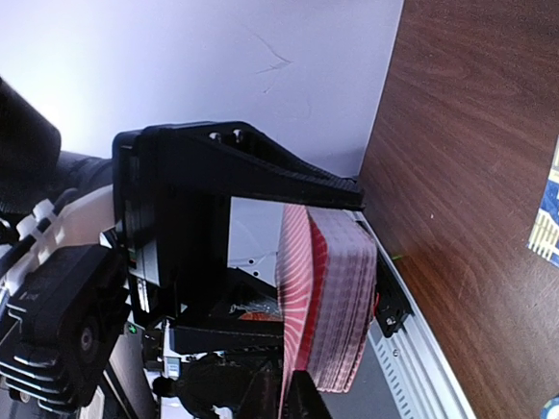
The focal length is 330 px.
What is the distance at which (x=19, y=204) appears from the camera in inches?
5.41

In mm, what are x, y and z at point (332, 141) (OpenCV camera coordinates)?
(97, -124, 584)

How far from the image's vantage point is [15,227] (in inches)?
6.49

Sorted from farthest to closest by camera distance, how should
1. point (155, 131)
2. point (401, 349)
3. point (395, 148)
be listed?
1. point (395, 148)
2. point (401, 349)
3. point (155, 131)

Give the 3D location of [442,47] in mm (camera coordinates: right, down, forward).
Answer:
(196, -195, 327)

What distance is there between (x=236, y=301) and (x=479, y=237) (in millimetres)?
246

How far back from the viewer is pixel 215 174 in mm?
118

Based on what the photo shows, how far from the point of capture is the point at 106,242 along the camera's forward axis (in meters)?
0.137

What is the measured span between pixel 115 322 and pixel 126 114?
49.6 centimetres

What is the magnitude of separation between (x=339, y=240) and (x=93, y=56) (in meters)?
0.532

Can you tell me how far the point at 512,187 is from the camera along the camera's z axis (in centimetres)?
24.3

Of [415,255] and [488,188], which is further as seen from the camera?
[415,255]

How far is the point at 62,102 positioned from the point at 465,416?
73.7 cm

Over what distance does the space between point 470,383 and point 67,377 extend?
0.350m

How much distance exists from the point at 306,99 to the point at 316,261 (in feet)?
1.574

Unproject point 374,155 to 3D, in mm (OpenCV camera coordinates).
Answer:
(152, -87, 502)

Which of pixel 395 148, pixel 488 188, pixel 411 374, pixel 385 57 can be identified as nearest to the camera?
pixel 488 188

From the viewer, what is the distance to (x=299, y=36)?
0.463 m

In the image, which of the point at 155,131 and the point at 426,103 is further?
the point at 426,103

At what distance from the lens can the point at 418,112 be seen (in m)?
0.386

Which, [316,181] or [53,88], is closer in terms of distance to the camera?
[316,181]

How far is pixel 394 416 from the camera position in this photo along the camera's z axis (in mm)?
376

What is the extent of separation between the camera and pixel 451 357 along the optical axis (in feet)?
0.985
